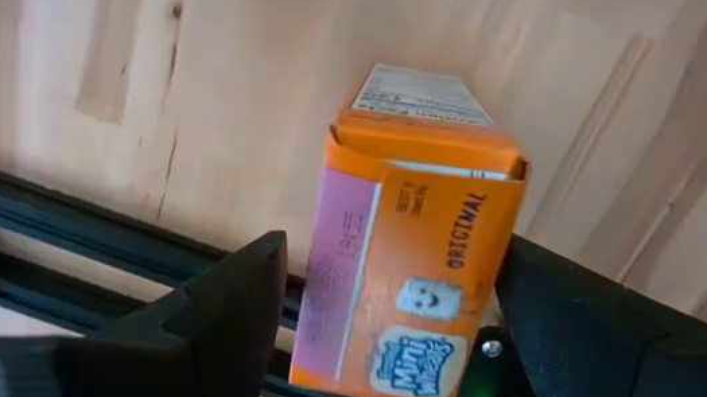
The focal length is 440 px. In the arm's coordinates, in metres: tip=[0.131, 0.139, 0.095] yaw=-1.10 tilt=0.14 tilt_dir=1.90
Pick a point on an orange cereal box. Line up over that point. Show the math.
Orange cereal box: pixel (414, 295)
Going straight down, the gripper lands at: (395, 253)
Offset right in the image ≈ 0.006 m
Offset up in the image ≈ 0.000 m
Image right, in the arm's axes = (cos(yaw), sin(yaw)) = (cos(-1.10), sin(-1.10)) = (0.454, -0.891)
Image up, in the arm's axes = (-sin(yaw), cos(yaw)) = (0.891, 0.454)
Move = offset right × image right + offset up × image up = 0.006 × (0.454, -0.891) + 0.000 × (0.891, 0.454) = (0.003, -0.005) m
Goal = tip + move = (0.131, 0.139) + (0.003, -0.005) = (0.134, 0.134) m
Length of the move = √(0.003² + (-0.005)²) = 0.006 m
Already lined up (within 0.02 m)? 0.006 < 0.02, so yes
